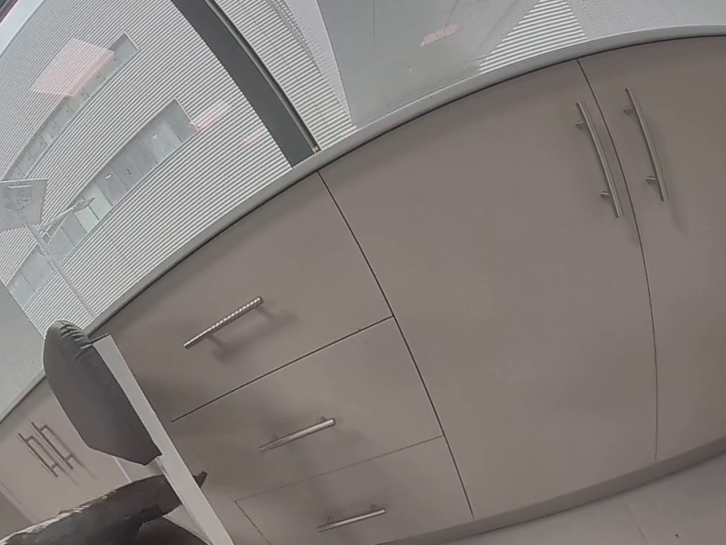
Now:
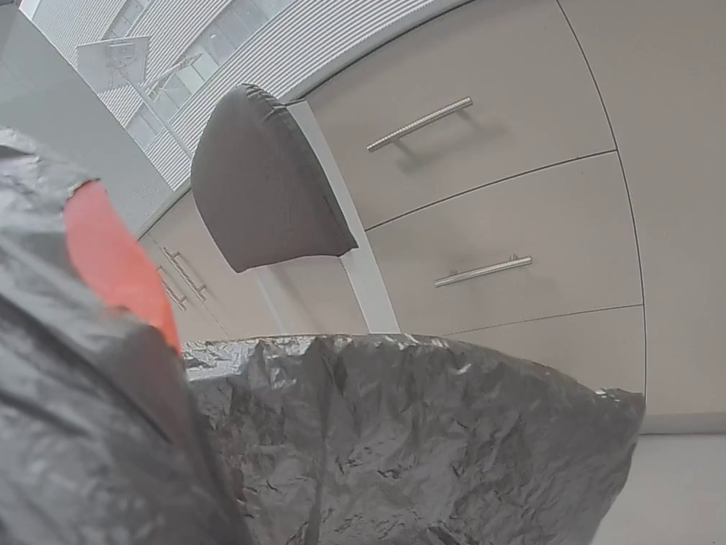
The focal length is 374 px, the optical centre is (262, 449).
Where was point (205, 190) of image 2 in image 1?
[54, 385]
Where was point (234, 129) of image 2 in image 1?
[59, 357]
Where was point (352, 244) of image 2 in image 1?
[157, 452]
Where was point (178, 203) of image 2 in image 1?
[40, 386]
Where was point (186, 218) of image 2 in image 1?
[48, 399]
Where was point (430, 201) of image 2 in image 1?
[244, 382]
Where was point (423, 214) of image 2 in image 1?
[240, 393]
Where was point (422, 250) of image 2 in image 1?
[246, 422]
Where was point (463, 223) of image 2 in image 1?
[274, 397]
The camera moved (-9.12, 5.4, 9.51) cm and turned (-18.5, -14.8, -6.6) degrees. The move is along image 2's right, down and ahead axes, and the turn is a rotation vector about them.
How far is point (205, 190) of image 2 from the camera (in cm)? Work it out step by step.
Same point in image 1: (54, 385)
Lens distortion: too large to triangulate
Depth by eye: about 49.9 cm
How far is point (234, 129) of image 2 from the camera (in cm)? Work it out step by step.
Same point in image 1: (59, 357)
Lens distortion: too large to triangulate
Depth by eye: about 30.8 cm
